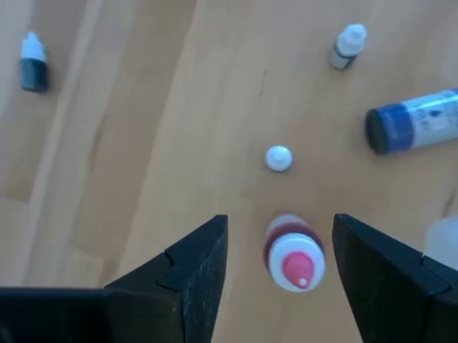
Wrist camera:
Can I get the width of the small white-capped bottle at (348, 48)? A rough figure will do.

0.02 metres

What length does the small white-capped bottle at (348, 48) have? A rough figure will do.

0.04 metres

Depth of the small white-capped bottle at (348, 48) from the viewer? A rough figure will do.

0.21 metres

